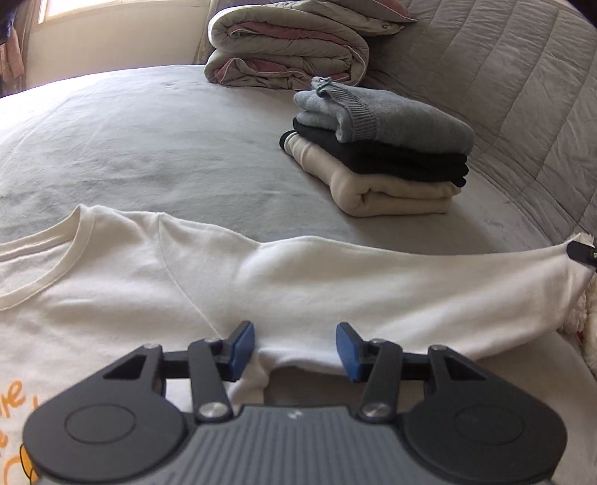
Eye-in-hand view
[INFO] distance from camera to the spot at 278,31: 600 millimeters
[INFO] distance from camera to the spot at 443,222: 329 millimeters
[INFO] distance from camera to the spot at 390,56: 729 millimeters
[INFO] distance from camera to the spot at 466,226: 340 millimeters
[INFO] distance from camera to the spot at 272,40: 613 millimeters
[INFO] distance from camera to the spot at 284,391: 137 millimeters
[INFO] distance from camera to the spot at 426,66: 627 millimeters
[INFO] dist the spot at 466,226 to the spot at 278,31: 731 millimeters
